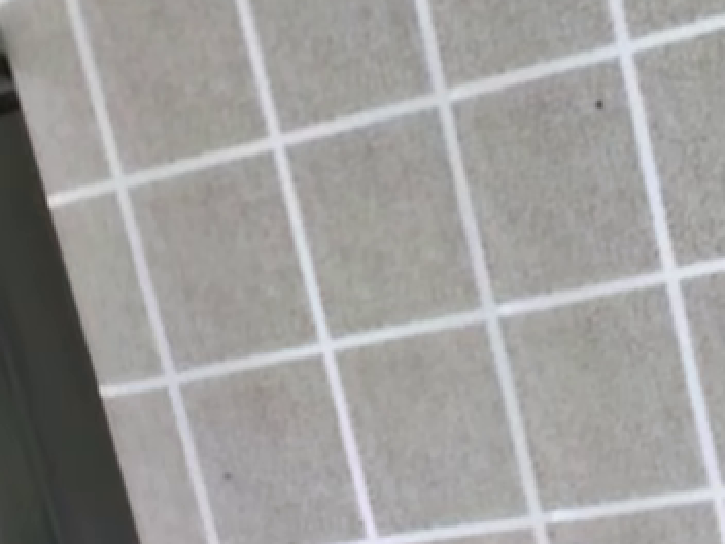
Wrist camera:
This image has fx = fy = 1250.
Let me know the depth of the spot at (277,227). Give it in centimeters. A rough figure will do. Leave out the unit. 29
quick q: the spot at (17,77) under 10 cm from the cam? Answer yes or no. no
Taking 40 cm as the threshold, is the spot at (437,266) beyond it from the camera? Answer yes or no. no
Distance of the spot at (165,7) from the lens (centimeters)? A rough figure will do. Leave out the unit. 29
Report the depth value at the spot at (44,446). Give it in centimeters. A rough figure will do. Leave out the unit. 55
